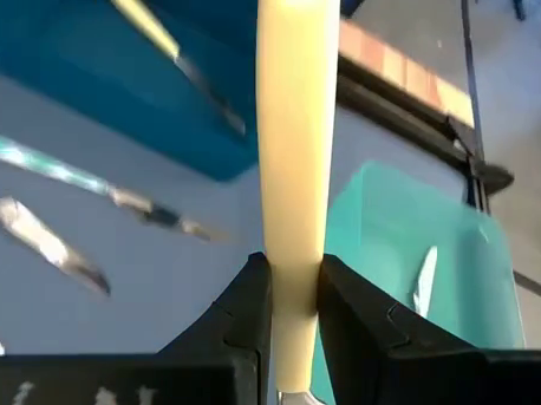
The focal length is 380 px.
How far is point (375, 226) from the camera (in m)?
0.43
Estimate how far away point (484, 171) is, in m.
0.52
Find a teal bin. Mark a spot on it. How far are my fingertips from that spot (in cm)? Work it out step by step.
Where the fingertips would meet: pixel (302, 276), depth ≈ 10.9 cm
Teal bin: pixel (393, 217), depth ≈ 43.4 cm
Forward = object depth − fingertip depth = 43.4 − 10.9 = 32.5 cm
Right of the fingertips ≈ 13.6 cm
Down from the fingertips ≈ -1.1 cm
Total distance = √(forward² + right² + down²) = √(32.5² + 13.6² + (-1.1)²) = 35.2 cm
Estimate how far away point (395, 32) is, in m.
2.32
